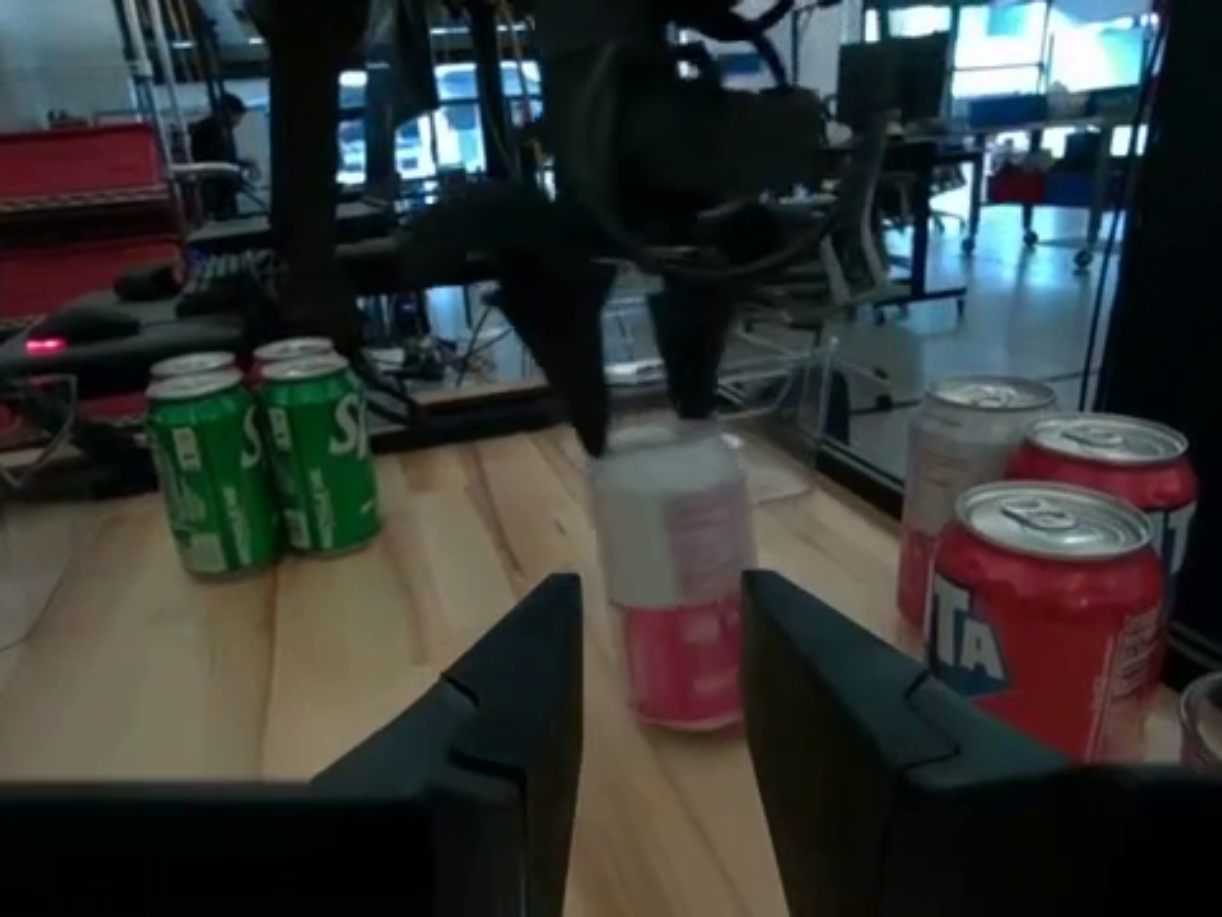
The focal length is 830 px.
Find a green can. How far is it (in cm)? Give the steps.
Pixel: (207, 441)
Edges: (194, 376), (230, 574)
Span in pixels = √((230 − 194)² + (574 − 376)²) = 201 px
Real span ≈ 12.4 cm
Depth = focal length × real span ÷ span in pixels = 830 × 12.4 ÷ 201 = 51.2 cm
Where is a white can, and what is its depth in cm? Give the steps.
Pixel: (670, 480)
Edges: (657, 427), (707, 728)
Span in pixels = √((707 − 657)² + (728 − 427)²) = 305 px
Real span ≈ 12.6 cm
Depth = focal length × real span ÷ span in pixels = 830 × 12.6 ÷ 305 = 34.3 cm
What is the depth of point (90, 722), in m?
0.40
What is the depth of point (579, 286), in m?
0.31
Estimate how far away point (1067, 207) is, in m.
4.43
